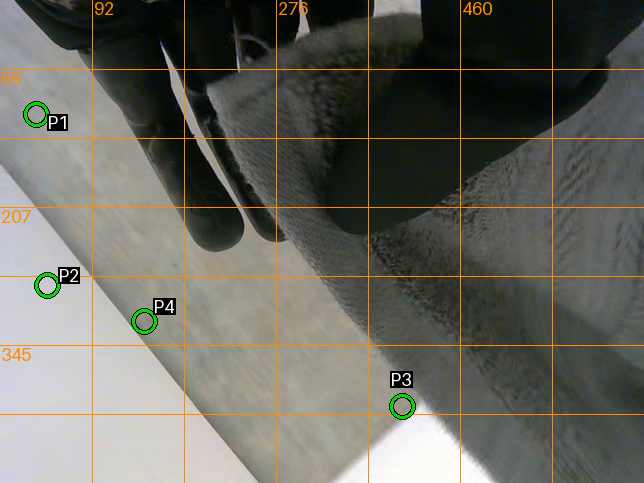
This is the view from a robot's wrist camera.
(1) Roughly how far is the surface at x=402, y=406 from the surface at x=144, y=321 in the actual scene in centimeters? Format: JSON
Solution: {"value_cm": 47.9}
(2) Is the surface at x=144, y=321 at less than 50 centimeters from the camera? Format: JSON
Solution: {"value": false}
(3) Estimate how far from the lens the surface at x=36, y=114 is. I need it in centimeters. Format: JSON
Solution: {"value_cm": 69.9}
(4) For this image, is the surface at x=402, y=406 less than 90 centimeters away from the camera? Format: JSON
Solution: {"value": true}
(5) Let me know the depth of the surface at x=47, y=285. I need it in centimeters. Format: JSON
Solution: {"value_cm": 64.8}
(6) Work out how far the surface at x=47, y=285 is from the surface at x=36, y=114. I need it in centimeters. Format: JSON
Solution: {"value_cm": 31.1}
